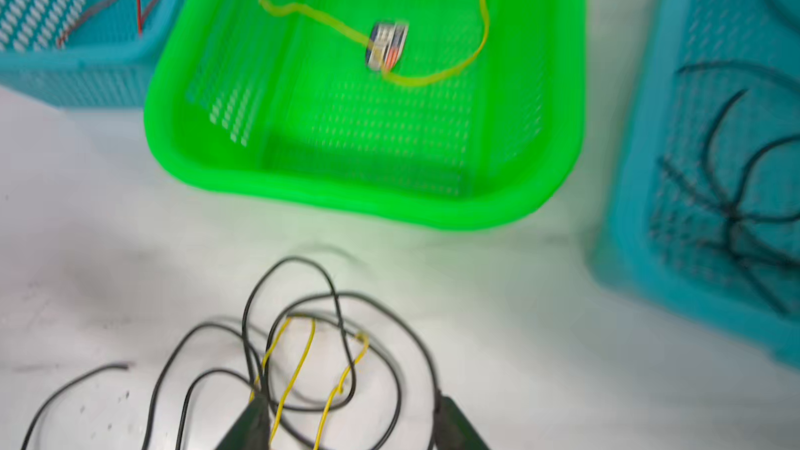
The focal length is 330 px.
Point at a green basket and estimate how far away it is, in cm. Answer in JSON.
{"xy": [273, 116], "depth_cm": 31.4}
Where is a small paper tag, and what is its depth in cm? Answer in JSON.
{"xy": [389, 34], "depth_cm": 32.2}
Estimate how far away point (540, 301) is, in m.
0.24
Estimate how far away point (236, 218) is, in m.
0.30
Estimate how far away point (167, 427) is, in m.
0.25
